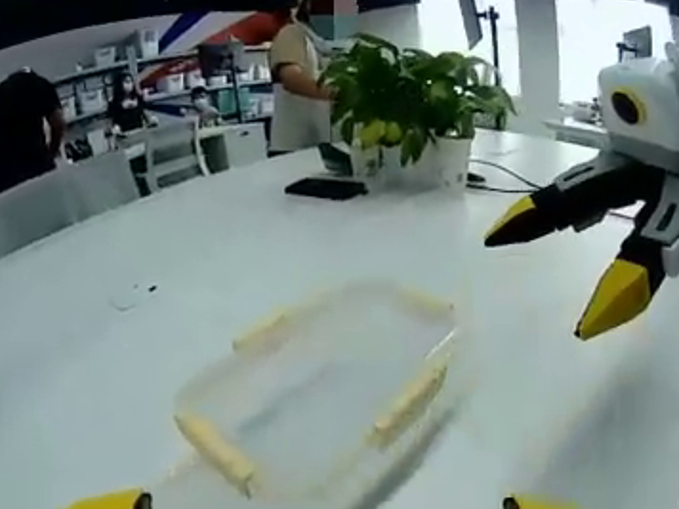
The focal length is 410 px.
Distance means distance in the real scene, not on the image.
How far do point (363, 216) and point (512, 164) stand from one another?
62.9 cm

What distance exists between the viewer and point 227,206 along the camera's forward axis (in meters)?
0.802

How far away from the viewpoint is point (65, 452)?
23.4cm

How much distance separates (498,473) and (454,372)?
0.104 m

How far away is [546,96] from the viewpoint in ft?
15.780

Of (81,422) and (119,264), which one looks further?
(119,264)

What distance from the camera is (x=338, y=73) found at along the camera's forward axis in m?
0.773

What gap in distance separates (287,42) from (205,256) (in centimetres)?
136.2

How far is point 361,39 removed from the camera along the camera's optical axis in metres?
0.824

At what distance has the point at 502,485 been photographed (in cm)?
20.5

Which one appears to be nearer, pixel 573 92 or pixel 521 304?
pixel 521 304

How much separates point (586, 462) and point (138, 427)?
332 mm

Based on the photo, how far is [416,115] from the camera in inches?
29.13

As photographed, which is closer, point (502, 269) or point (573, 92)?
point (502, 269)

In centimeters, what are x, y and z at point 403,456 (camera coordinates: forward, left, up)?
(23.4, -4.2, -12.9)

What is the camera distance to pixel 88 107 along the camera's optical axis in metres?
4.628

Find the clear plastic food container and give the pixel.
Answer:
[323,391]

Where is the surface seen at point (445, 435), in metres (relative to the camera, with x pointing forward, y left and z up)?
(0.248, -0.073, -0.121)

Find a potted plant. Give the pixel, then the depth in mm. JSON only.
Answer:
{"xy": [416, 100], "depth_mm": 729}

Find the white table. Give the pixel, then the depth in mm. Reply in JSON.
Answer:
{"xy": [10, 359], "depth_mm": 353}

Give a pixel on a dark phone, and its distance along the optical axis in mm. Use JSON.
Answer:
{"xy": [327, 187], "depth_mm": 828}
